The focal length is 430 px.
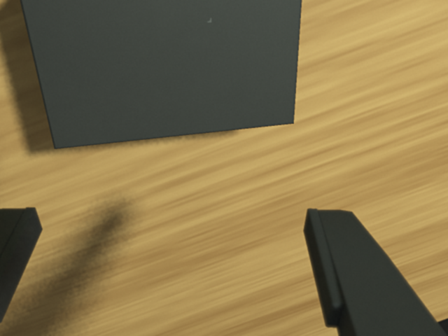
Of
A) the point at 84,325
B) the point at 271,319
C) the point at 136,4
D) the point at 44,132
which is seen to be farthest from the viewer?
the point at 271,319

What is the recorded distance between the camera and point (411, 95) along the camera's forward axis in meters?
0.23

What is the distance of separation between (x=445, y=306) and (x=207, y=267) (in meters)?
0.18

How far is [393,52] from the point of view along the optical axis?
21.1cm

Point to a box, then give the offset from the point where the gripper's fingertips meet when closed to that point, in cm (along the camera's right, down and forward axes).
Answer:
[162, 66], offset (-0.9, -4.8, 4.9)

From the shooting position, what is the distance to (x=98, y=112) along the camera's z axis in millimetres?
154

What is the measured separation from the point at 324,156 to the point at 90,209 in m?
0.13

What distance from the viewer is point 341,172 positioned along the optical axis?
0.24 m

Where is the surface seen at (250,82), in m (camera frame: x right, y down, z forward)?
(0.010, -0.032, 0.161)

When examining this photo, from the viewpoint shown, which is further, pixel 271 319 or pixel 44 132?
pixel 271 319

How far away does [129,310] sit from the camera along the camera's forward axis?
0.834 feet

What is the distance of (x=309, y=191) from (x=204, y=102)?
104mm

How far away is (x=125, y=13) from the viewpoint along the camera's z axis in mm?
141

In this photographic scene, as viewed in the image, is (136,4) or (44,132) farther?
(44,132)

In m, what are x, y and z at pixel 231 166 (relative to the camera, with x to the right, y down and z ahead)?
(0.004, -0.001, 0.222)

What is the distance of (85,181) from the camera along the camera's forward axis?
0.685 feet

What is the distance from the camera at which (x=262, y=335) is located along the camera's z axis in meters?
0.29

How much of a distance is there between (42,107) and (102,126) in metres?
0.05
